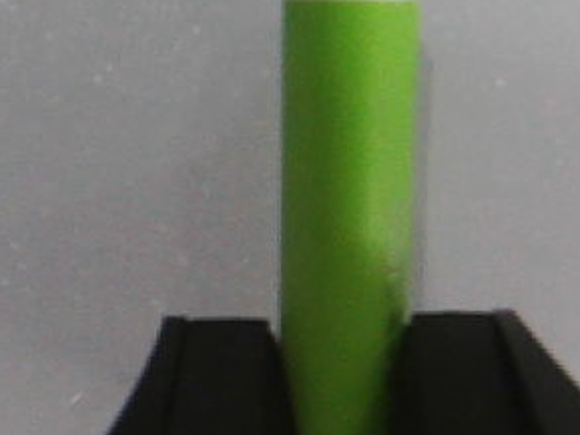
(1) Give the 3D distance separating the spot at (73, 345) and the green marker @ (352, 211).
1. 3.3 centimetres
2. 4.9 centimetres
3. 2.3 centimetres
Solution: 2
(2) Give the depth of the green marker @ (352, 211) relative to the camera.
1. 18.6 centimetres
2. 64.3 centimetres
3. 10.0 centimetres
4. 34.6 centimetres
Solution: 3
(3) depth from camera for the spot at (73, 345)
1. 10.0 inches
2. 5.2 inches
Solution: 2
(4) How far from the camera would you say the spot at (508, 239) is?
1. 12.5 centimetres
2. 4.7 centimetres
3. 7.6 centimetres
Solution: 1
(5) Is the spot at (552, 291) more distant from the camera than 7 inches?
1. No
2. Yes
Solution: 1
